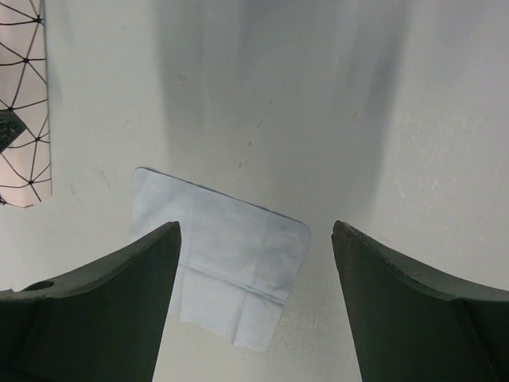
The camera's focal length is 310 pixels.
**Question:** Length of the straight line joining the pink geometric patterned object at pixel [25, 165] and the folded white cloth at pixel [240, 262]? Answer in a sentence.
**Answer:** The real-world distance between the pink geometric patterned object at pixel [25, 165] and the folded white cloth at pixel [240, 262] is approximately 18.1 centimetres.

